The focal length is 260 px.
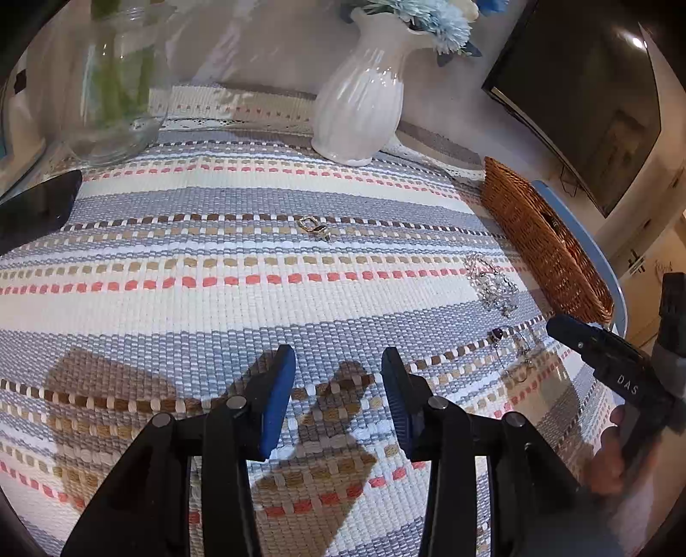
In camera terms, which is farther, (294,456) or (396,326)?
(396,326)

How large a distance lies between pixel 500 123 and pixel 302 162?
1.422 ft

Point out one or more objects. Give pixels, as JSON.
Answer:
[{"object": "dark phone", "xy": [37, 210]}]

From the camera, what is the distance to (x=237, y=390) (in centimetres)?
11.0

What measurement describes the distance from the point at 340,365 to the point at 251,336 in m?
0.049

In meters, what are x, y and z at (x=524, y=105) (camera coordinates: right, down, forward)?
(0.270, -0.266, 0.248)

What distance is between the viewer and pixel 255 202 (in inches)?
7.45

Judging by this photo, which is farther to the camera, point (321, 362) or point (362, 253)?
point (362, 253)

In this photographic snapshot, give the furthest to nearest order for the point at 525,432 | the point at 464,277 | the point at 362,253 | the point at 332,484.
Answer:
the point at 464,277 > the point at 362,253 > the point at 332,484 > the point at 525,432

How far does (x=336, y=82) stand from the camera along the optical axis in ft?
0.659

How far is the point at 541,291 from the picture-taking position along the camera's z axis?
0.272 metres

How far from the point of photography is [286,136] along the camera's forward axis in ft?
0.899

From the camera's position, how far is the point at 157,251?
0.444 ft

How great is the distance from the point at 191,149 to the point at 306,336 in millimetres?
221

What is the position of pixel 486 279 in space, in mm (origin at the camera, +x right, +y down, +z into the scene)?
(143, -6, 233)

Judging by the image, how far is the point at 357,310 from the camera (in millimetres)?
161

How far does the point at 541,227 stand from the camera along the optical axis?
0.246m

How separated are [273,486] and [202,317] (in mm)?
91
